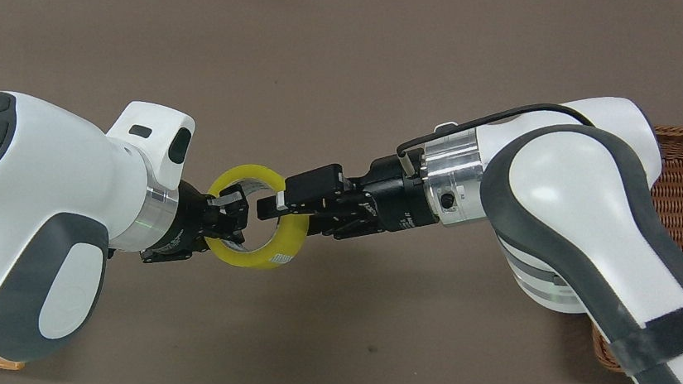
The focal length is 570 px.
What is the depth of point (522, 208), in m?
0.37
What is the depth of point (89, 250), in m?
0.39
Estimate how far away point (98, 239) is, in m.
0.40
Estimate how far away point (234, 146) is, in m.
0.86
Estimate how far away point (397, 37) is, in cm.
87.9
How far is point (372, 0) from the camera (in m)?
0.88
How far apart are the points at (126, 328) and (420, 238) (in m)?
0.46
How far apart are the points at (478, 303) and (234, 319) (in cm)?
36.4
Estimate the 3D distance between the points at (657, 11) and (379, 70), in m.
0.44
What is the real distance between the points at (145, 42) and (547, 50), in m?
0.62
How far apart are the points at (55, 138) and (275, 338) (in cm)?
54.7
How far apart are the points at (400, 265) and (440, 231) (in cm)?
7.9
